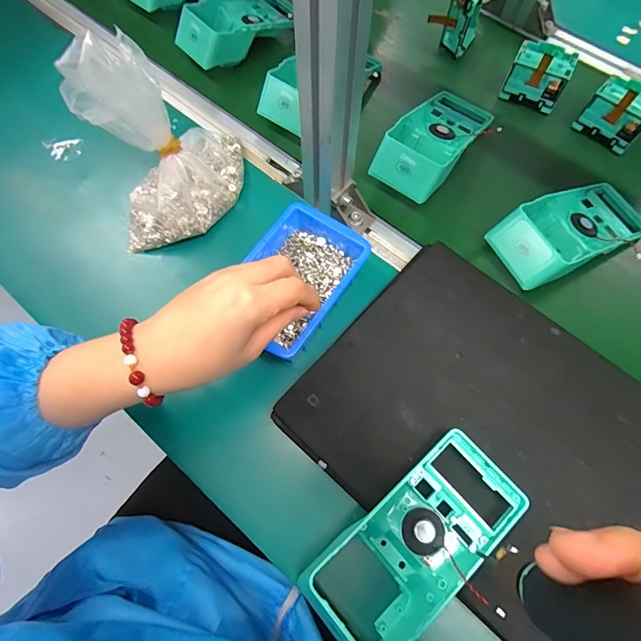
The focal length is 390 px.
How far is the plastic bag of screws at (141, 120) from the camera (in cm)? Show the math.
Endpoints: (85, 31), (177, 242)
Real size ≈ 23.9 cm
Size in the image = √((177 - 85)² + (242 - 31)²) = 230 px
Depth = focal length × real size / size in the image = 390 × 23.9 / 230 = 40.5 cm
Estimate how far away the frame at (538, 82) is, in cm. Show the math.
Endpoints: (553, 44), (526, 105)
Real size ≈ 9.0 cm
Size in the image = √((553 - 526)² + (105 - 44)²) = 67 px
Depth = focal length × real size / size in the image = 390 × 9.0 / 67 = 52.4 cm
